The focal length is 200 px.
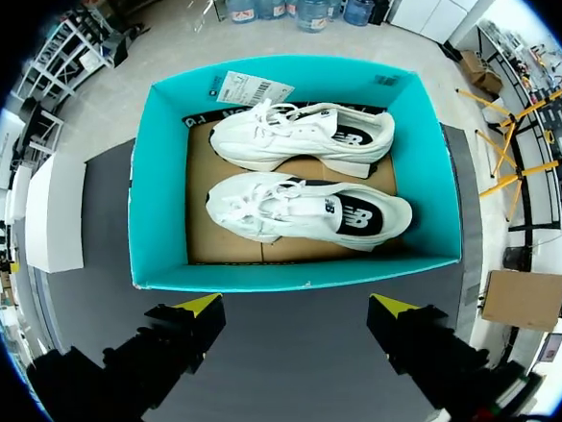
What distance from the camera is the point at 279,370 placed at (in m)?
0.306

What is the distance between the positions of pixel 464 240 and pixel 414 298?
19.2cm

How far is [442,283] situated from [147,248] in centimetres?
54.0

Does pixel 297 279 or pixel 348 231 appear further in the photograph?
pixel 348 231

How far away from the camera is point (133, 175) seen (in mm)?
198

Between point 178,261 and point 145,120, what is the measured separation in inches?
8.79

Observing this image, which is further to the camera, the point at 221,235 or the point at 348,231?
the point at 221,235

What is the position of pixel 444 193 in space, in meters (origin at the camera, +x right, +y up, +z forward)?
(0.211, 0.027, 0.199)

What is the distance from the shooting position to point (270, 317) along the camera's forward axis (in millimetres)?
321

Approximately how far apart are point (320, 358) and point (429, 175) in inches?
14.64

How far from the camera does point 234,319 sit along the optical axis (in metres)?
0.322

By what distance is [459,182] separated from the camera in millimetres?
336

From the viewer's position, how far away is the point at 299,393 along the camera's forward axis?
296 mm

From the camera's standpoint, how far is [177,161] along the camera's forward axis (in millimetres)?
314

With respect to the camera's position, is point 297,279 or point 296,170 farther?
point 296,170

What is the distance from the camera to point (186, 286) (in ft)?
0.587

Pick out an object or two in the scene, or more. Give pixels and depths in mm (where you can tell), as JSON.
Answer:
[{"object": "white sneaker", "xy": [302, 210], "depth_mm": 247}, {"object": "teal shoebox", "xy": [283, 275]}]

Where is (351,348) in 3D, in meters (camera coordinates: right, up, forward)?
(0.131, -0.265, 0.306)
